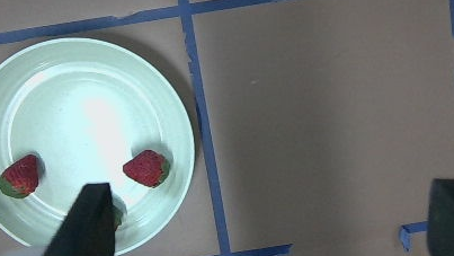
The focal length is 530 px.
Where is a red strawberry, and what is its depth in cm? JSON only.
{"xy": [149, 167], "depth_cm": 45.2}
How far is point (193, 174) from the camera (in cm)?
48.5
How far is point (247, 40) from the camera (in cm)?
46.9
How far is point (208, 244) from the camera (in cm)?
49.5
